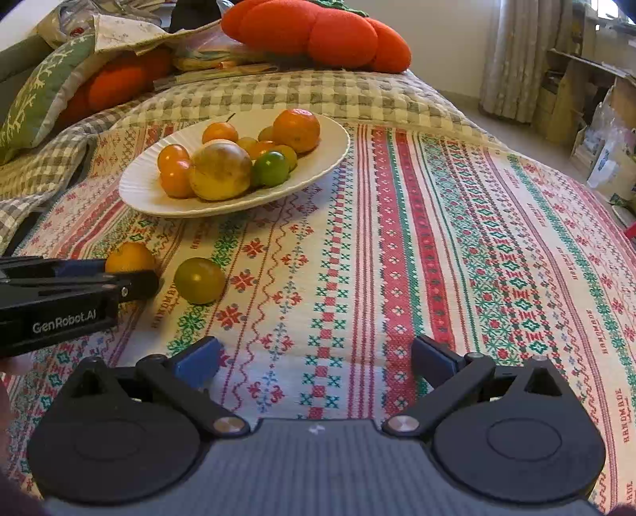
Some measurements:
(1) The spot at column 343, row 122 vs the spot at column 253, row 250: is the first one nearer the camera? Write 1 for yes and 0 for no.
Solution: 0
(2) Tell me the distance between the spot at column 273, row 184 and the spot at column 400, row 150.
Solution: 173 mm.
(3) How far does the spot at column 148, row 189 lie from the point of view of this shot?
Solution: 225 mm.
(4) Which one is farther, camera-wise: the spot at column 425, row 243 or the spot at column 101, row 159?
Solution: The spot at column 101, row 159.
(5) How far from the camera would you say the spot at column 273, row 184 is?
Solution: 224 mm.
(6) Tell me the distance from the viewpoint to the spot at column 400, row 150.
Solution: 312 mm.
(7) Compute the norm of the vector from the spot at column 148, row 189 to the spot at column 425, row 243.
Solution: 237 mm.
